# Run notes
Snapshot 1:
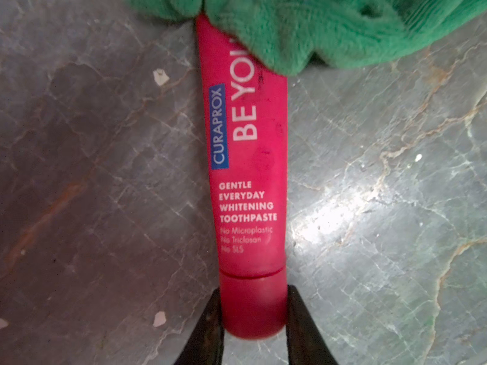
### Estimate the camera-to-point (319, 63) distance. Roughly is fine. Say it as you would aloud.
ten centimetres

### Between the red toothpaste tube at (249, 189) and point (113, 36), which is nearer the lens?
the red toothpaste tube at (249, 189)

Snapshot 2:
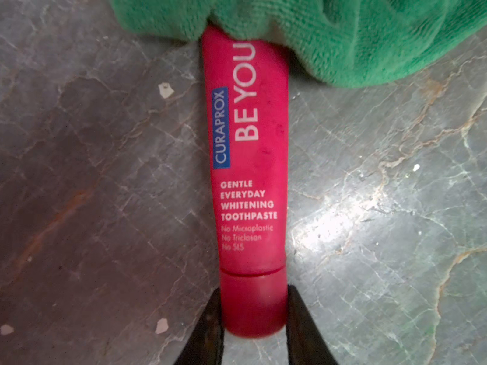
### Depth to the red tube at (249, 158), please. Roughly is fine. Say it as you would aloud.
eight centimetres

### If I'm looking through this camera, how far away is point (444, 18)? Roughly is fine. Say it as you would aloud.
nine centimetres

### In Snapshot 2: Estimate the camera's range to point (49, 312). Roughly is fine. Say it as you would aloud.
eleven centimetres

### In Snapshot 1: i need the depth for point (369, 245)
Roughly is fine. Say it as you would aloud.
eleven centimetres

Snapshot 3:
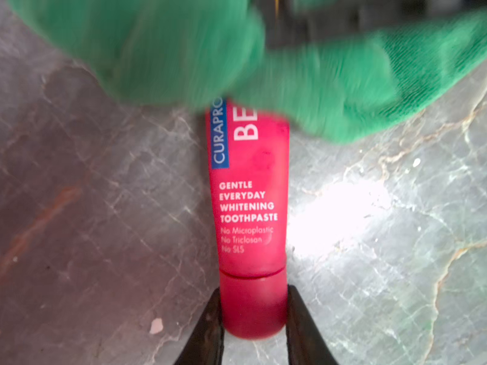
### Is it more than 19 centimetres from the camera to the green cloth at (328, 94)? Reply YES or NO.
NO

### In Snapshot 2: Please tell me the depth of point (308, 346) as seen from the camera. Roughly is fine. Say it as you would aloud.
six centimetres

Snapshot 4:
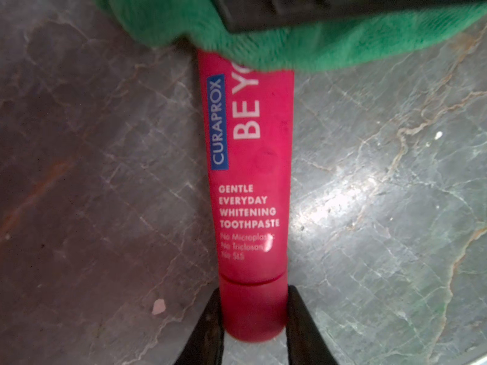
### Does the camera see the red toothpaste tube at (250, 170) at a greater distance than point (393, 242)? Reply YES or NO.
NO

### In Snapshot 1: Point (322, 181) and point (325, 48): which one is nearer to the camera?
point (325, 48)

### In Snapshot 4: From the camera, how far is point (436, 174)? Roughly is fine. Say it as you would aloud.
ten centimetres

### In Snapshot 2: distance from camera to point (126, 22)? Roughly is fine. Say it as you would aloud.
ten centimetres

